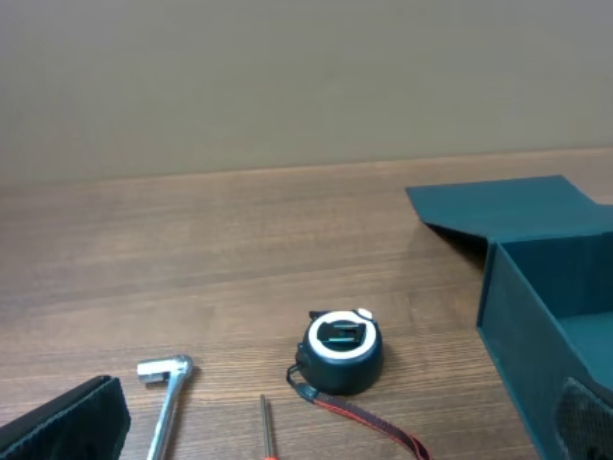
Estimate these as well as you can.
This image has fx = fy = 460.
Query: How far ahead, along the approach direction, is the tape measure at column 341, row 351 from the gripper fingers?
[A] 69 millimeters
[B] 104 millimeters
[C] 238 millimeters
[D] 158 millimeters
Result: [D] 158 millimeters
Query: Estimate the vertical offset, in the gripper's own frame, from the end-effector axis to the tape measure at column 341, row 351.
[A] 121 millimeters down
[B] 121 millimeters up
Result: [A] 121 millimeters down
